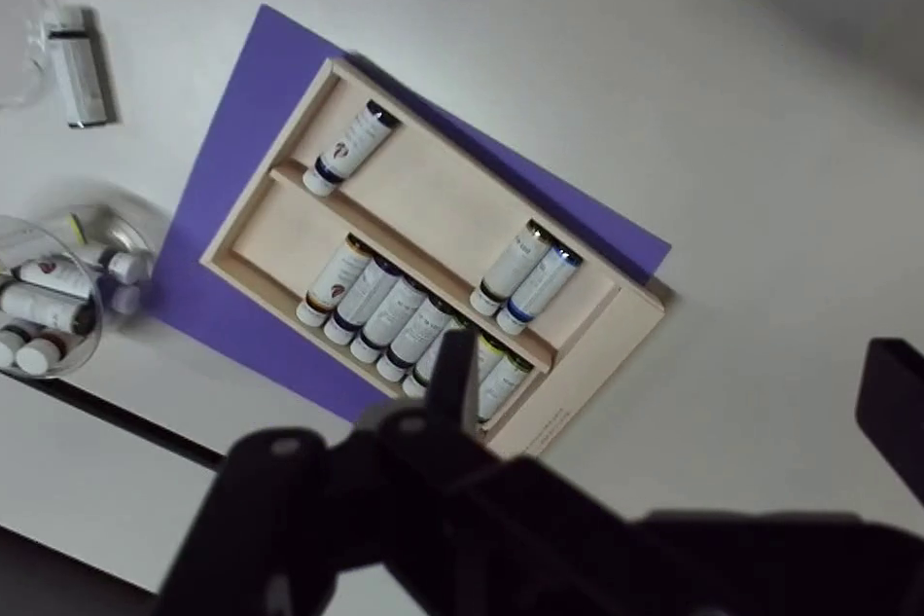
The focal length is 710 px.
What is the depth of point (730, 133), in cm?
49.9
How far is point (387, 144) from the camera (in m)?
0.508
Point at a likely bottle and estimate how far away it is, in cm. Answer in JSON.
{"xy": [81, 81], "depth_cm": 49.6}
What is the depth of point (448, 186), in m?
0.516
